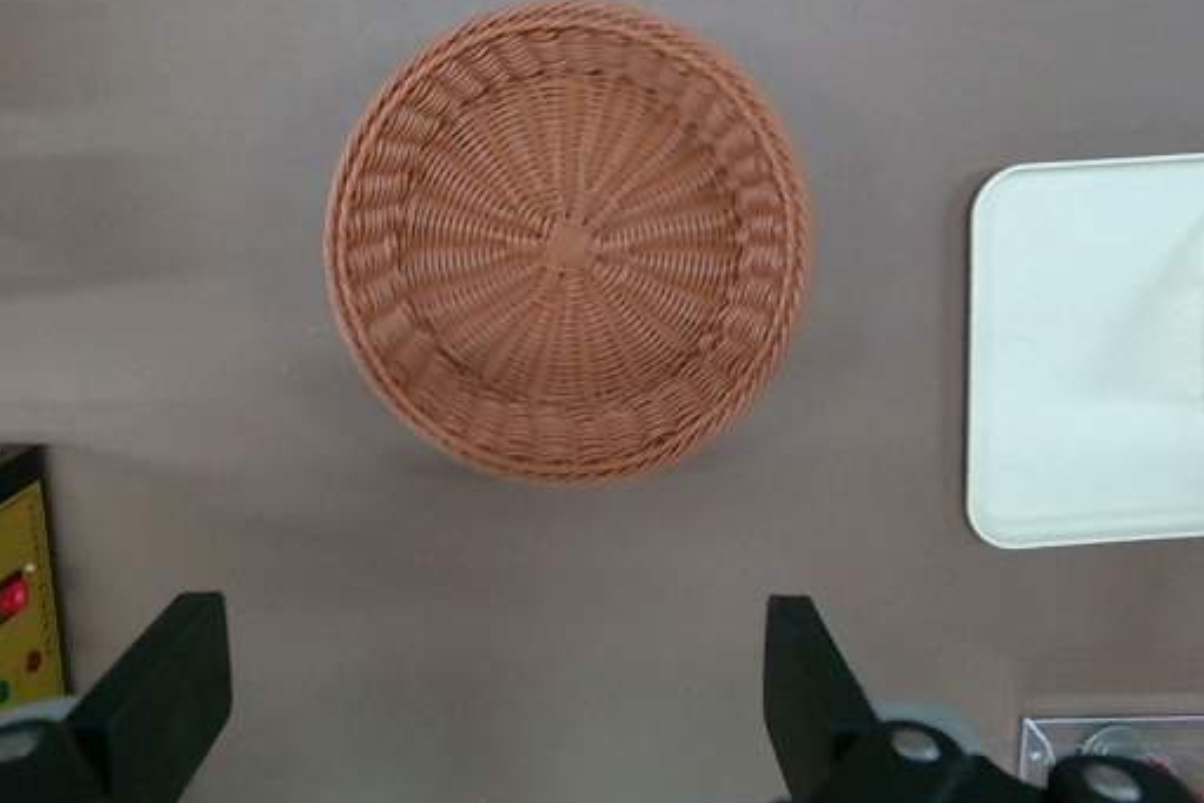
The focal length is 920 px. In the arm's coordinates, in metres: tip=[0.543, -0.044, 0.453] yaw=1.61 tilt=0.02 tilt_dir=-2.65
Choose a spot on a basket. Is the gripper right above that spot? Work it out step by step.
Basket: pixel (566, 239)
Spot straight below the gripper: (555, 297)
Offset right in the image ≈ 0.008 m
Offset up in the image ≈ 0.038 m
Image right, in the arm's axes = (cos(yaw), sin(yaw)) = (cos(1.61), sin(1.61)) = (-0.039, 0.999)
Image up, in the arm's axes = (-sin(yaw), cos(yaw)) = (-0.999, -0.039)
Move = offset right × image right + offset up × image up = 0.008 × (-0.039, 0.999) + 0.038 × (-0.999, -0.039) = (-0.038, 0.007) m
Goal = tip + move = (0.543, -0.044) + (-0.038, 0.007) = (0.505, -0.037) m
Distance to move = √((-0.038)² + 0.007²) = 0.039 m
Lined up (within 0.02 m)? 0.039 ≥ 0.02, so no
